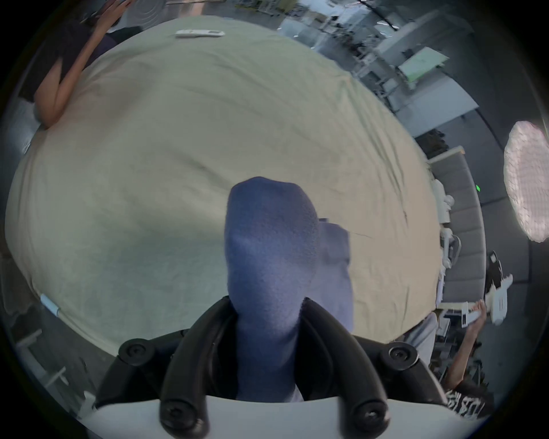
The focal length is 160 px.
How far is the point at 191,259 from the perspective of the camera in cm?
17.2

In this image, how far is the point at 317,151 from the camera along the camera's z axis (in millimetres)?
290

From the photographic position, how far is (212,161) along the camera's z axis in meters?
0.206

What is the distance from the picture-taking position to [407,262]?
1.244 feet

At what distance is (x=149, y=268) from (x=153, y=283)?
0.058ft

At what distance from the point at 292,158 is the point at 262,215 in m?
0.222

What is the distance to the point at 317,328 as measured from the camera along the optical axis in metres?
0.063

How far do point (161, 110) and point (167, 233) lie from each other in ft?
0.680

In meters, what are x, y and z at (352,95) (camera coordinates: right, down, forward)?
(0.312, -0.499, 0.472)

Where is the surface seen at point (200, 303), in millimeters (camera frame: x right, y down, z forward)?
(-87, 98, 162)

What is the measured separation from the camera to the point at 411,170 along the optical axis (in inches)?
22.09

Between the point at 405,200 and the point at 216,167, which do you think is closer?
the point at 216,167

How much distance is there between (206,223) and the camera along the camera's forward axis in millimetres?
188

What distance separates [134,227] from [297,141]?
11.42 inches

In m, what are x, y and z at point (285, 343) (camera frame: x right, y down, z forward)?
(0.005, 0.061, 0.065)

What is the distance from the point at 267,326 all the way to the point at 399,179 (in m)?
0.624

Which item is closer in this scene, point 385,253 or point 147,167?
point 147,167

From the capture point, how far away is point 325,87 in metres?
0.389

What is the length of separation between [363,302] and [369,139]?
45.6 centimetres

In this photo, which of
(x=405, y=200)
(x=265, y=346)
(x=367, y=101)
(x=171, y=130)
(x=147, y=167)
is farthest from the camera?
(x=367, y=101)

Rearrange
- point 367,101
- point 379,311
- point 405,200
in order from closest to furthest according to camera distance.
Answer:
point 379,311 < point 405,200 < point 367,101

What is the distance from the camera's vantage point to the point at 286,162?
0.254m

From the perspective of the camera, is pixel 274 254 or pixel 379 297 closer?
pixel 274 254
